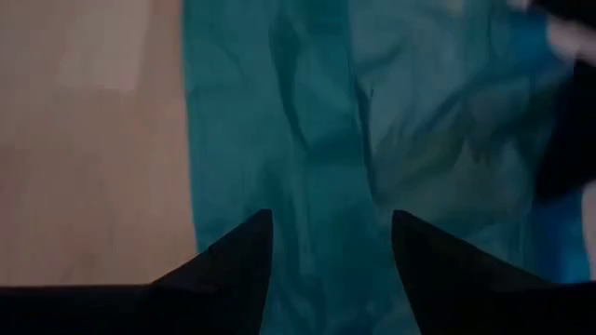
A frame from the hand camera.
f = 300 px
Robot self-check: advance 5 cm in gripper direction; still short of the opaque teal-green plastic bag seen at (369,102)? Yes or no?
yes
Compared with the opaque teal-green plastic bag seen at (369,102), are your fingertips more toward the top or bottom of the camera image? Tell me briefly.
The fingertips are nearer the bottom of the camera image than the opaque teal-green plastic bag seen at (369,102).
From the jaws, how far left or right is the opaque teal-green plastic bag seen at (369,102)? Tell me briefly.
Maybe 3.1 cm to the right.
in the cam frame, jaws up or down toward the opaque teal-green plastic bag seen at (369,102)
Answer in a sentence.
I'd say up.
